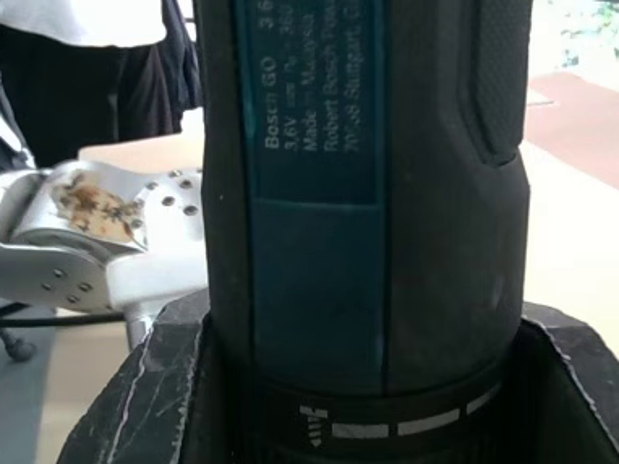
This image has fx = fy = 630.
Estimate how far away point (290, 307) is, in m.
0.068
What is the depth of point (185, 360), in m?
0.070
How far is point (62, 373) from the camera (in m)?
0.324
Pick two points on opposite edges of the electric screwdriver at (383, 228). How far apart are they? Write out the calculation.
Real size ≈ 3.5 cm
Endpoints: (206, 228), (525, 228)
Size in the image = 525 - 206 = 319 px
